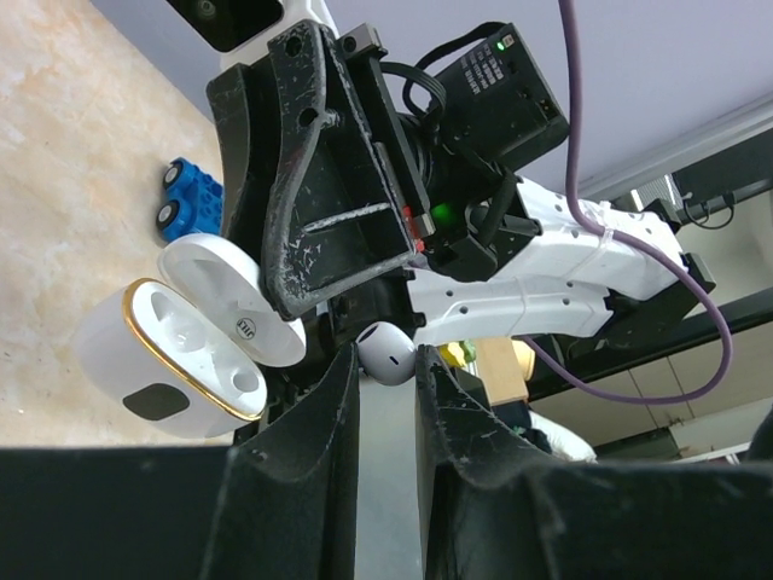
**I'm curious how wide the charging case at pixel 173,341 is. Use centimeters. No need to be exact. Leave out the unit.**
5

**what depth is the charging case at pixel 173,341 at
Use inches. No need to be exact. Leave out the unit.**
5

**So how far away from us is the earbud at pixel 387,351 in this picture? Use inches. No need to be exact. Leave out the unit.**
6

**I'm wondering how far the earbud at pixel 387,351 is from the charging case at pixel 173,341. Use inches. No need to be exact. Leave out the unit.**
2

